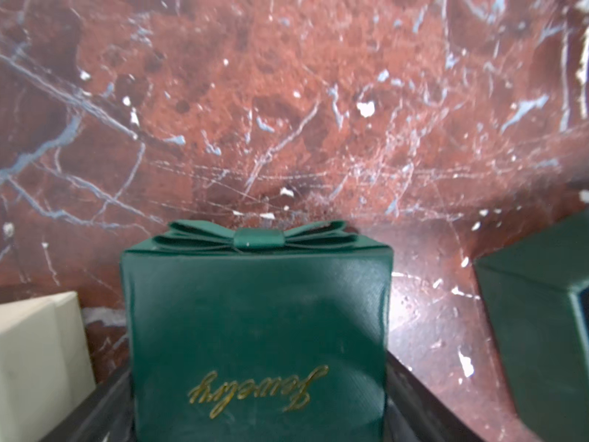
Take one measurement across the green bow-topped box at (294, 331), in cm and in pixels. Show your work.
Actual span: about 8.0 cm
Edge pixels: (128, 331), (386, 331)
Span in pixels = 386 - 128 = 258 px
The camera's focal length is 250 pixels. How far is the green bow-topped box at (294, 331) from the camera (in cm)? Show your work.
Distance from the camera = focal length * actual span / span in pixels = 250 * 8.0 / 258 = 7.8 cm
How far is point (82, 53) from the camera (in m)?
0.085
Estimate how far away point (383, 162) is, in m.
0.097
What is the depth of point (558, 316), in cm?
7.8
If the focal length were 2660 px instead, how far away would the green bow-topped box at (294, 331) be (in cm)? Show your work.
Distance from the camera = focal length * actual span / span in pixels = 2660 * 8.0 / 258 = 82.5 cm
